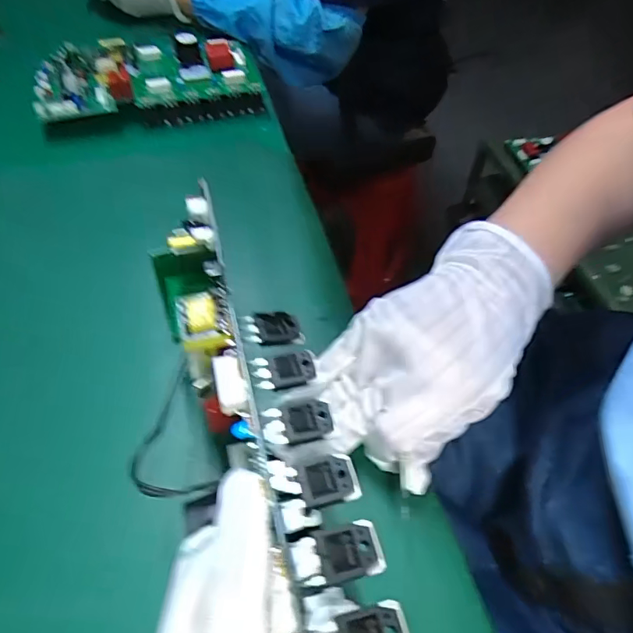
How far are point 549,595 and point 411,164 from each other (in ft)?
2.811

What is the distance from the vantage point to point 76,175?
0.464m

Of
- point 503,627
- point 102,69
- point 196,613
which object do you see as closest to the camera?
point 196,613

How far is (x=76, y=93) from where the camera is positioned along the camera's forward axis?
477mm

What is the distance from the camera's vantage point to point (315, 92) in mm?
741

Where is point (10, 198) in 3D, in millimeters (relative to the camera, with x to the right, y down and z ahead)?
(-278, -107, 439)

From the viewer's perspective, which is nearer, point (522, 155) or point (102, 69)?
point (102, 69)

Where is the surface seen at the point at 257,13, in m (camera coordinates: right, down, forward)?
(-0.074, -0.380, 0.607)

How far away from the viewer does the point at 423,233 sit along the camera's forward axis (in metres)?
1.194

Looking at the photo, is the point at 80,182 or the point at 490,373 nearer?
the point at 490,373

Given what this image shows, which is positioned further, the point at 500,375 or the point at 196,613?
the point at 500,375

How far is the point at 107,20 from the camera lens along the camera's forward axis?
0.666 metres

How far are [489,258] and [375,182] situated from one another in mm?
763

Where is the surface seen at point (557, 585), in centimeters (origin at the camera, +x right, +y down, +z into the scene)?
(15.2, 16.9, 30.5)

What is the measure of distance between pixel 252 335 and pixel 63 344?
0.250 meters

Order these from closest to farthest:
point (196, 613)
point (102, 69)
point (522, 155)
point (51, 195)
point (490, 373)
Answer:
point (196, 613), point (490, 373), point (51, 195), point (102, 69), point (522, 155)

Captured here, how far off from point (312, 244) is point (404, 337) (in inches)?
7.25

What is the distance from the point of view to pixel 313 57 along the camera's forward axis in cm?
65.9

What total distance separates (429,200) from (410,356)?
0.945 meters

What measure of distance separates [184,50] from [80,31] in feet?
0.890

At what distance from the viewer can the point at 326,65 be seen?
68.3cm

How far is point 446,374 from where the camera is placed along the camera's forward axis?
0.239 meters

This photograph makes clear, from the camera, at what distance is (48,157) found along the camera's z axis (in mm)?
474
